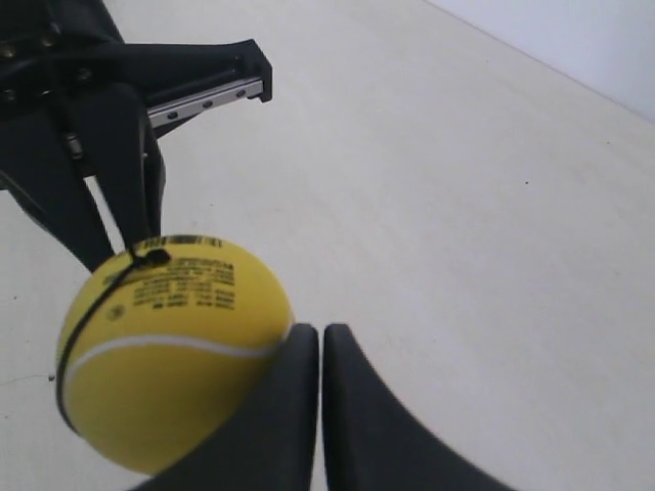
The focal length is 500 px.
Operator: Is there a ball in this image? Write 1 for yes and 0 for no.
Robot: 1
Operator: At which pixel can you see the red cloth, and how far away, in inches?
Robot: I don't see a red cloth.
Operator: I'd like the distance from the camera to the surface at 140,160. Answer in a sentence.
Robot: The surface at 140,160 sits 6.7 in from the camera.
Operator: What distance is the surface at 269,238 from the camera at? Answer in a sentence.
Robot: The surface at 269,238 has a depth from the camera of 14.2 in.
